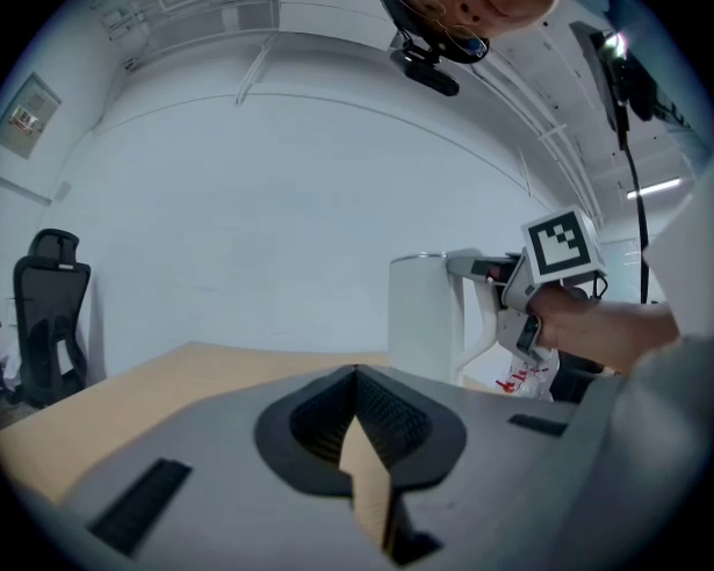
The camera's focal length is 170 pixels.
Give me the range from the camera to the point at (x=288, y=306). Report lengths in millimeters. Roughly is fine. Spell it out. six hundred seventy-two millimetres
For this image, is the point at (x=250, y=214) less than 320 millimetres away from the camera? no
Could you tell me how far apart the point at (x=418, y=168) and the point at (x=213, y=204) really are (millimeters)? Roughly is fine. Spell it out. one thousand fifty millimetres
Is it the point at (x=418, y=168) or the point at (x=213, y=204) that's farther from the camera? the point at (x=418, y=168)
What's the range from the camera to the point at (x=384, y=312) (millimeters)? Roughly is fine. Spell it out. seven hundred eighty-seven millimetres
